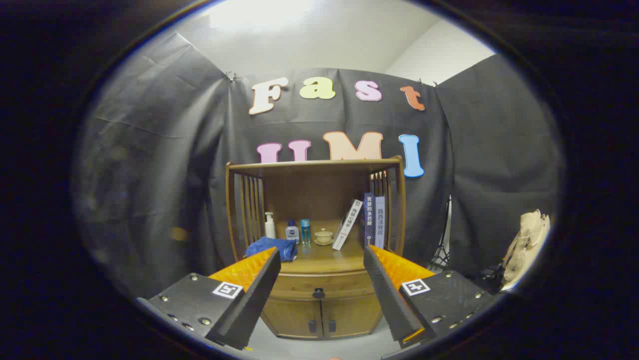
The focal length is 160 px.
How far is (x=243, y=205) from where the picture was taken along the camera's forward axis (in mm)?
543

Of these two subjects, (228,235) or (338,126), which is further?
(338,126)

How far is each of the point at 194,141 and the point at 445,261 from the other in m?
2.013

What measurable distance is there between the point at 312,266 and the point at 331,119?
898 mm

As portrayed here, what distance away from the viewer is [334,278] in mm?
439

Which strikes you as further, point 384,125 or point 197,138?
point 384,125

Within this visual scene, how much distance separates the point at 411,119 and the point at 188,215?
1.507 meters

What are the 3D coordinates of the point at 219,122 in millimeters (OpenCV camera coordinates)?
(-683, -486, 841)

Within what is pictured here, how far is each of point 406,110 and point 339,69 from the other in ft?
2.067

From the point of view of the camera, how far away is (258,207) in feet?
2.280

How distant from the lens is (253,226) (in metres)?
0.631

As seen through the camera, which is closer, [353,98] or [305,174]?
[305,174]

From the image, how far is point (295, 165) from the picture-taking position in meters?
0.483

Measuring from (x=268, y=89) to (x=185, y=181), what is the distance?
89.4 centimetres

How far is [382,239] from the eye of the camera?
545mm

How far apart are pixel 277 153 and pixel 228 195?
52.2 centimetres

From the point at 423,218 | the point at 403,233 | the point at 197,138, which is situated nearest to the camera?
the point at 403,233

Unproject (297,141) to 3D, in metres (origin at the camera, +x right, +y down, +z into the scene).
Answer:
(-0.147, -0.303, 0.914)

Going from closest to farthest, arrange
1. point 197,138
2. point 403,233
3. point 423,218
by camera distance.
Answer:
1. point 403,233
2. point 197,138
3. point 423,218

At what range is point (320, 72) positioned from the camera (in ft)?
3.115

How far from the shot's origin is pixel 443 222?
900mm

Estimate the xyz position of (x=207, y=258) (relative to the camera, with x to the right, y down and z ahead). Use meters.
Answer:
(-0.666, 0.476, 0.675)

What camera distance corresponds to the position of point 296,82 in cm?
94.2
